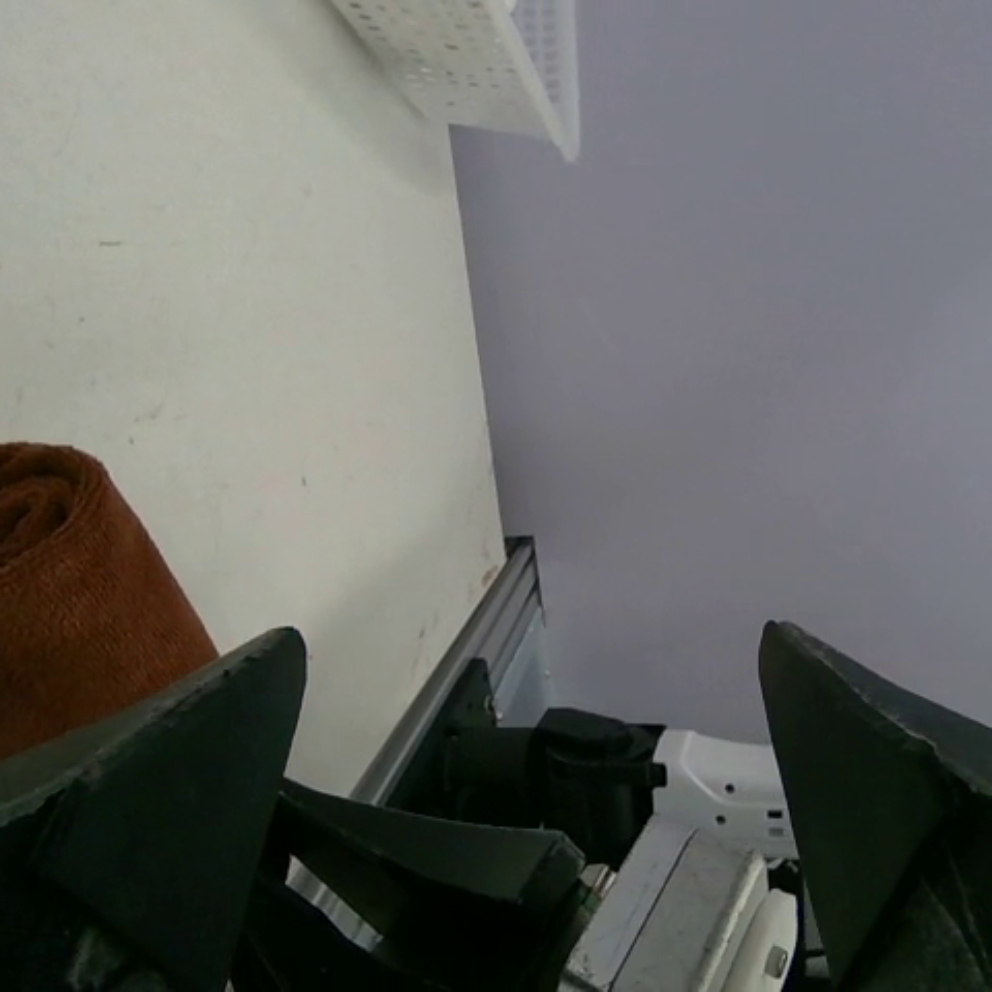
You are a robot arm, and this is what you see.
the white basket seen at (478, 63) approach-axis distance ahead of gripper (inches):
15.8
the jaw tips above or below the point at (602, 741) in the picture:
above
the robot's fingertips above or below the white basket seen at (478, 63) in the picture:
below
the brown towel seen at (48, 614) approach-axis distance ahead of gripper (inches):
0.5
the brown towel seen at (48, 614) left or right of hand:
left
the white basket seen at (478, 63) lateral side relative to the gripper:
left
